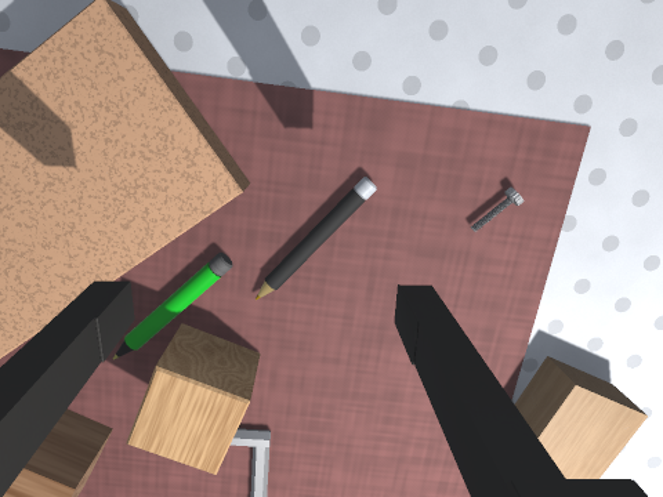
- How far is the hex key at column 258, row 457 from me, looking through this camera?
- 26.3 cm.
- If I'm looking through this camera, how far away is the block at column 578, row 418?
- 24.0 cm.
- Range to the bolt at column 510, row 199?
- 22.8 cm.
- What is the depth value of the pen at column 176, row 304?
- 23.2 cm.
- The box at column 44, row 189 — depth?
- 19.5 cm.
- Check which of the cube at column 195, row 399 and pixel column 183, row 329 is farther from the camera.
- Pixel column 183, row 329.
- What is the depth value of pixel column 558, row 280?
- 25.0 cm.
